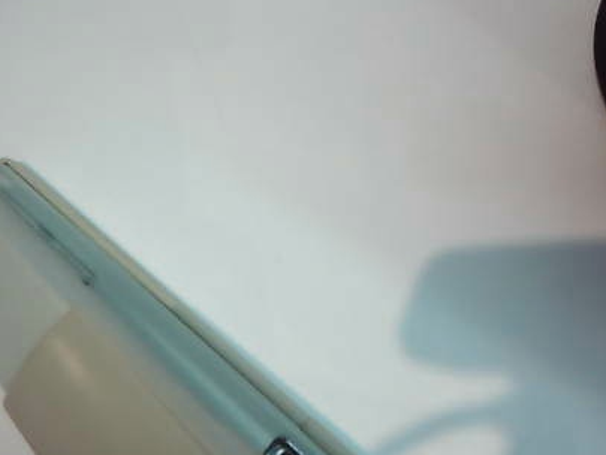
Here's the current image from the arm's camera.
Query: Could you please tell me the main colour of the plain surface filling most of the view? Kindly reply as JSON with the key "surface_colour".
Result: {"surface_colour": "white"}
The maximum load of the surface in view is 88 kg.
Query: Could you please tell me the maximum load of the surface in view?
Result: The maximum load of the surface is 88 kg.
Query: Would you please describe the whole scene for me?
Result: A mostly bare white surface fills the view, with a blurry blue-grey shadow at the lower right. A pale teal and cream object with a small shiny metallic part reaches in from the lower left. A bit of something black shows at the upper right edge.
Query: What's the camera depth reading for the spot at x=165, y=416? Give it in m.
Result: 0.113 meters
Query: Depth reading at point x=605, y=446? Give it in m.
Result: 0.132 meters
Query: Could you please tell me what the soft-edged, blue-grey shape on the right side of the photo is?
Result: It is a shadow cast on the surface.
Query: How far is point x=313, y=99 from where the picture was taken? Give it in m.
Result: 0.177 meters
